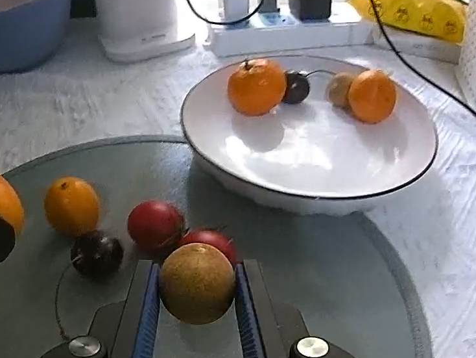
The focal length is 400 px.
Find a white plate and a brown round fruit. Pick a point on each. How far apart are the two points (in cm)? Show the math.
White plate: at (331, 157), depth ~ 26.0 cm
Brown round fruit: at (198, 284), depth ~ 11.0 cm
Difference in the image plane ~ 10.0 cm
Depth difference = 26.0 - 11.0 = 15.0 cm
Distance = sqrt(difference in the image plane**2 + depth difference**2) = sqrt(10.0**2 + 15.0**2) = 18.0 cm
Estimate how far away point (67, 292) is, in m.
0.202
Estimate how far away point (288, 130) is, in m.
0.286
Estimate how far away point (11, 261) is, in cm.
22.0
